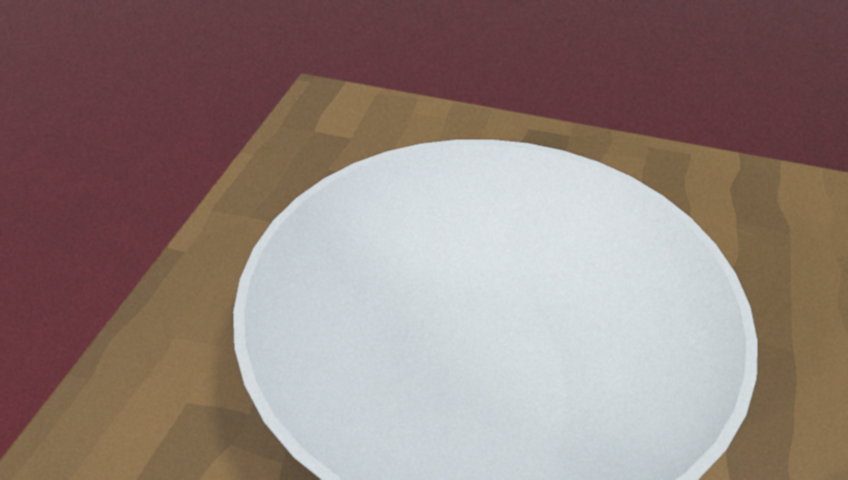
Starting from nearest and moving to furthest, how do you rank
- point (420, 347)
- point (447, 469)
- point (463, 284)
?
point (447, 469), point (420, 347), point (463, 284)

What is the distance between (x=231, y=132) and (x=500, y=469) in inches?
60.37

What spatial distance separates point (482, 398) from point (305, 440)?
0.212ft

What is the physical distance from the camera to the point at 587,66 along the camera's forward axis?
188.0cm

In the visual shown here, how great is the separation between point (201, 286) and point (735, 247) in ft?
0.682

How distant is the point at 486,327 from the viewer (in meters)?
0.268

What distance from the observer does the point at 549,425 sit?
240 mm

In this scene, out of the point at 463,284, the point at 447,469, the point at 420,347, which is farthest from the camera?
the point at 463,284

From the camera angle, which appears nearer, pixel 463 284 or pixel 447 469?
pixel 447 469

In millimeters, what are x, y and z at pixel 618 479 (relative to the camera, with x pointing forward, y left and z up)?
(213, -54, -67)

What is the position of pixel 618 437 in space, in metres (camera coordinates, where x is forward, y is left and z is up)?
(0.232, -0.059, -0.060)

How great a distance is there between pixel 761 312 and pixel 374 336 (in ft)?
0.464

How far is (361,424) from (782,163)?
229 mm

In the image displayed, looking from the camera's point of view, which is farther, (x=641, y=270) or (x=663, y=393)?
(x=641, y=270)

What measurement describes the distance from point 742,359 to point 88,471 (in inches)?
7.68

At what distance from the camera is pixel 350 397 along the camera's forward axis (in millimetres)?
243

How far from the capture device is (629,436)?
0.230 meters

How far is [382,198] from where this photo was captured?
283 mm

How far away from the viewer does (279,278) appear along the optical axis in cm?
25.0

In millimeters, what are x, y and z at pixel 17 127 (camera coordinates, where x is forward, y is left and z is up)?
(1669, 884, 245)

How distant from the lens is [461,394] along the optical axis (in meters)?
0.248

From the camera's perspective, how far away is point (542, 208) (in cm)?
28.8
